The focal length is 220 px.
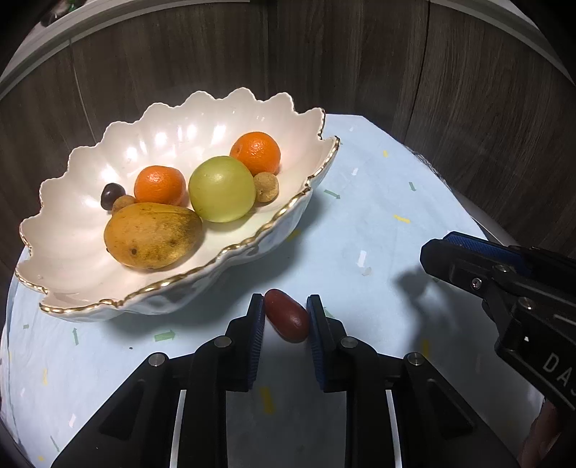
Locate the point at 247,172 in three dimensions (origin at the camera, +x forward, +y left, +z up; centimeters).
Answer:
(14.0, 2.5, 4.8)

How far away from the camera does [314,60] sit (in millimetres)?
338

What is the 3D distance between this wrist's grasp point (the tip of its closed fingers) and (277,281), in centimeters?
1.5

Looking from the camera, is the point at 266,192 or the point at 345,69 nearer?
the point at 266,192

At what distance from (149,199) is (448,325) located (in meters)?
0.232

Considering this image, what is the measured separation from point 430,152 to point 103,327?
1.540 feet

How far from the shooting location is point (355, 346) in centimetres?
7.4

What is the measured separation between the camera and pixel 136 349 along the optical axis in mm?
106

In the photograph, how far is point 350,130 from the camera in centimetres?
28.0

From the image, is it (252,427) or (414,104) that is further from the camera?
(414,104)

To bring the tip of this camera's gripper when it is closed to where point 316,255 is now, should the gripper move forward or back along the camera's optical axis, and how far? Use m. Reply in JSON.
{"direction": "forward", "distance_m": 0.021}

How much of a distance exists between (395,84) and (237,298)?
389mm

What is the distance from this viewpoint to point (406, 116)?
28.6 centimetres

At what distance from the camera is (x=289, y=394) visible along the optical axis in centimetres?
9.7

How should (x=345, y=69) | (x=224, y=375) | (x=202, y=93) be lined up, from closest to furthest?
(x=224, y=375) → (x=202, y=93) → (x=345, y=69)

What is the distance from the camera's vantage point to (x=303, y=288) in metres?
0.136

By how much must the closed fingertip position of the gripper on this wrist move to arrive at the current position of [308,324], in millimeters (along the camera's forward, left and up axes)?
(-20, -12, -7)

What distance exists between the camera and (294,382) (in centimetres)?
10.1

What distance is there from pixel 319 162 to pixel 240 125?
15.1 cm

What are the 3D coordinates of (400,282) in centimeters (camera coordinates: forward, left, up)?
(13.6, -7.9, -2.6)

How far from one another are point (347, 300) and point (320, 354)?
59 millimetres

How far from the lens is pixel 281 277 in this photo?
0.463 feet

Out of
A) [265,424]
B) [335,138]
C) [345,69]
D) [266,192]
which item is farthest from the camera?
[345,69]

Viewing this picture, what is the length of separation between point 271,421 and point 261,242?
92 millimetres

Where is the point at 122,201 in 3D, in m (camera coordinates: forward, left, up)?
(0.145, 0.136, 0.036)

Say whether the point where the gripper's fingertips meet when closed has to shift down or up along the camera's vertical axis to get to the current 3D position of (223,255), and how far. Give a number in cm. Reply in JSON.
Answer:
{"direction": "up", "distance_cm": 3.1}

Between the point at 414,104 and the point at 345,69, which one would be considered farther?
the point at 345,69
